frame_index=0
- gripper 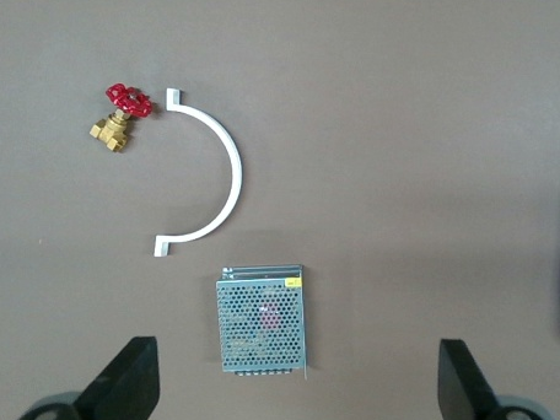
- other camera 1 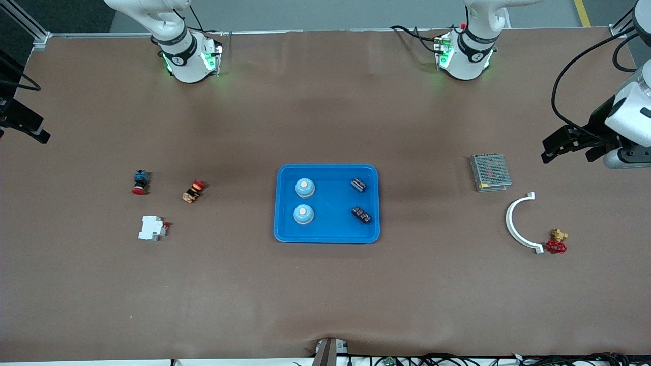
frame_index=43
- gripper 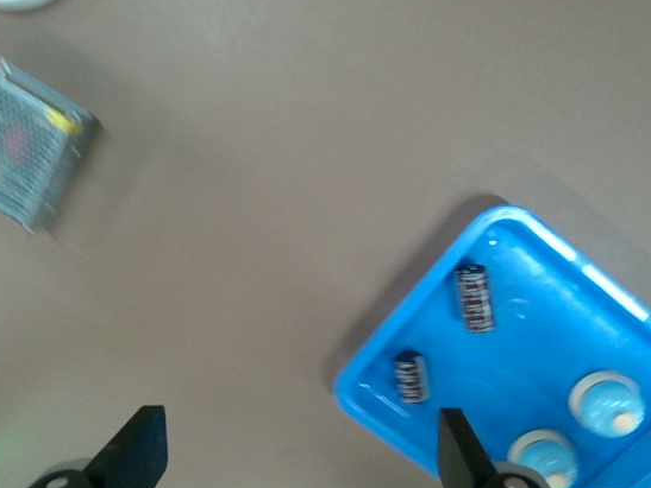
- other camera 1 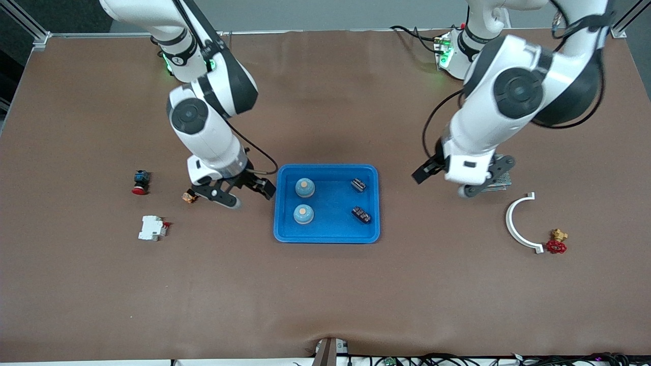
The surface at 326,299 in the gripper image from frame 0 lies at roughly 59.4 centimetres from the camera.
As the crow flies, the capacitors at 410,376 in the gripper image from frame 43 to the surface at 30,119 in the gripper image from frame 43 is 41.9 centimetres.
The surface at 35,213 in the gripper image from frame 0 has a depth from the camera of 61.3 centimetres.
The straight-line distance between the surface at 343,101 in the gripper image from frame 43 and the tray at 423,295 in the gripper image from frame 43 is 19.2 centimetres.
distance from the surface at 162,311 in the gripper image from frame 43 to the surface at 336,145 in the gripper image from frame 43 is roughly 24.9 centimetres
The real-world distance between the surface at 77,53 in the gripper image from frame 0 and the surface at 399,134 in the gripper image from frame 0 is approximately 39.6 centimetres.
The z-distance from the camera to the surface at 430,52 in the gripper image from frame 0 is 54.3 centimetres.
